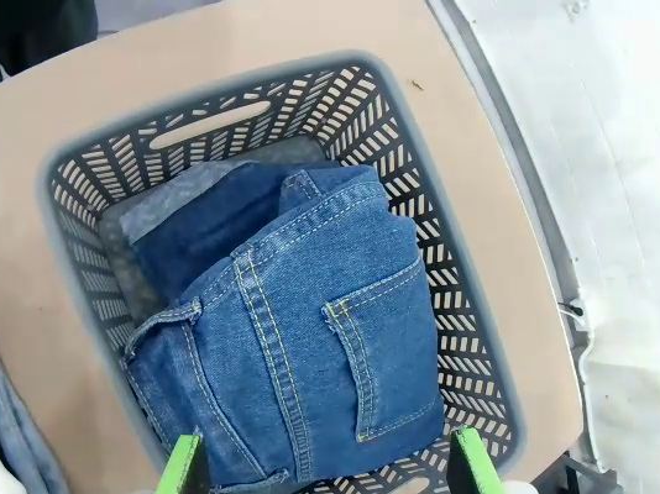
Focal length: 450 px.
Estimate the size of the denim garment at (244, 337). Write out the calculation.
Real size ≈ 18.0 cm
Edges: (124, 360), (429, 303)
Apparent size = √((429 - 124)² + (360 - 303)²) = 310 px
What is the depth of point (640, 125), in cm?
103.7
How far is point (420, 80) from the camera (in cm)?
41.3
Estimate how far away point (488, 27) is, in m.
1.406
